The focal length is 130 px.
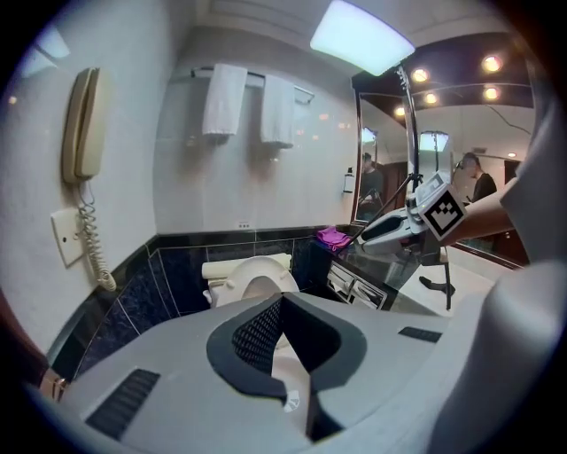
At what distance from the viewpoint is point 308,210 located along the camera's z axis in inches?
29.63

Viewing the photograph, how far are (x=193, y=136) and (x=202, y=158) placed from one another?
4.05 inches

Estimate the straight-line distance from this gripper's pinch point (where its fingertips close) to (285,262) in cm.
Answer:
57.1

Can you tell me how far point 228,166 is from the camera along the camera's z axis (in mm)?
530

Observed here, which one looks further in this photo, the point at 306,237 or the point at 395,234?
the point at 306,237

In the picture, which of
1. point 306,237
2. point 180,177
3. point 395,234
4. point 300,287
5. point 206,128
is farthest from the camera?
point 300,287

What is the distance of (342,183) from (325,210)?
220 millimetres

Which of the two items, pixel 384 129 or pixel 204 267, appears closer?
pixel 204 267

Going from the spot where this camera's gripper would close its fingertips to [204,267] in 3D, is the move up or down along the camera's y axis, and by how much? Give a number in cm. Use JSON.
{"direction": "down", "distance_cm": 13.0}

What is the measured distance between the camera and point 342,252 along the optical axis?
67.4cm

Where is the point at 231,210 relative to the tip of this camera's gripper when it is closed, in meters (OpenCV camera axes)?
(-0.228, -0.122, 0.475)

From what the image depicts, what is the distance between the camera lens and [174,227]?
1.632ft

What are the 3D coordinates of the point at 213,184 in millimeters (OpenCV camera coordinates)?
(-283, -175, 526)

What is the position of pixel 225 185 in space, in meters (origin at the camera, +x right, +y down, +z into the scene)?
(-0.239, -0.175, 0.547)

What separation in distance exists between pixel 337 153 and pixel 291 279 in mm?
777

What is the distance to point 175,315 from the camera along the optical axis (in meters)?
0.53

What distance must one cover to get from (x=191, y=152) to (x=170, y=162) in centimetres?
10.0

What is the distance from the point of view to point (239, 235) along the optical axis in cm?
62.5

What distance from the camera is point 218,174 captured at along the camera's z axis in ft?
1.71

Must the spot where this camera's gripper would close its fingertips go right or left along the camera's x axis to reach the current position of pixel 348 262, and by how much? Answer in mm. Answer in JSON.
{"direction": "right", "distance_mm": 309}

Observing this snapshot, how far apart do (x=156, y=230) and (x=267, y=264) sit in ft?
1.67

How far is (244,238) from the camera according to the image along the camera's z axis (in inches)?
25.19

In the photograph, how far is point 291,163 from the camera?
64.2 cm

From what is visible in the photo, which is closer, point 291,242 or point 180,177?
point 180,177

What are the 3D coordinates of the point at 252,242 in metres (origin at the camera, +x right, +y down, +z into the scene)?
(-0.141, 0.084, 0.659)

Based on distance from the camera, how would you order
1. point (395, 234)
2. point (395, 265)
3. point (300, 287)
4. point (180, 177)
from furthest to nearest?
point (300, 287) → point (395, 265) → point (180, 177) → point (395, 234)

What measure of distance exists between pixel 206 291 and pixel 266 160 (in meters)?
0.66
